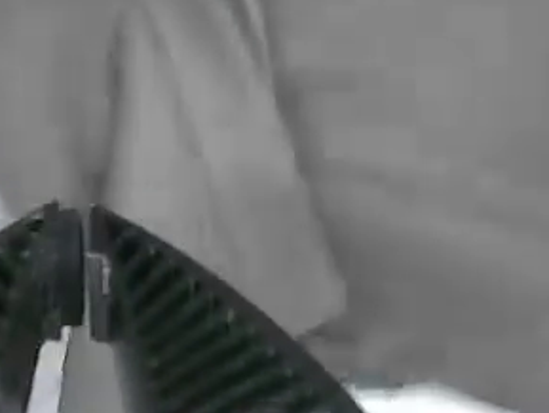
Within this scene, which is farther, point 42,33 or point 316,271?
point 316,271

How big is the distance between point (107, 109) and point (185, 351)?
0.085 m

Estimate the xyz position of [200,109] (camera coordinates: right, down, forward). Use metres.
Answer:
(-0.015, -0.020, 0.174)

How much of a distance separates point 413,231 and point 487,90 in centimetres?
3.3

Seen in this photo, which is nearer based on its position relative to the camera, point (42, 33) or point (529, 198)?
point (42, 33)

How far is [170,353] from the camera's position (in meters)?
0.104

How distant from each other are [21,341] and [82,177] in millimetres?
79

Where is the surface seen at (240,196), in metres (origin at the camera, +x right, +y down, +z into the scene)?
(-0.007, -0.002, 0.184)

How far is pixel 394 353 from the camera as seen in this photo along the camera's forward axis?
0.676 ft

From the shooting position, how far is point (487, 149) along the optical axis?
0.184 metres

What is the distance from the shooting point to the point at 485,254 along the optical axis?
193 millimetres

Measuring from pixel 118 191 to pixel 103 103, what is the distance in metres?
0.019

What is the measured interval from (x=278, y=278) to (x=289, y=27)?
5.6 cm

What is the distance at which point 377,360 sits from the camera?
20.7 cm

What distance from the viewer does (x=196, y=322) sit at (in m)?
0.109

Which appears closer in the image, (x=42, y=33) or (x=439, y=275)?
(x=42, y=33)

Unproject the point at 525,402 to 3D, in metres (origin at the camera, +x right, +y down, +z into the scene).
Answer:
(0.054, 0.043, 0.210)

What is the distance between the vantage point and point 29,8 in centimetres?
16.5

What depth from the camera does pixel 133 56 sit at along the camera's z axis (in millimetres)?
168

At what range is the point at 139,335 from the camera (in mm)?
106
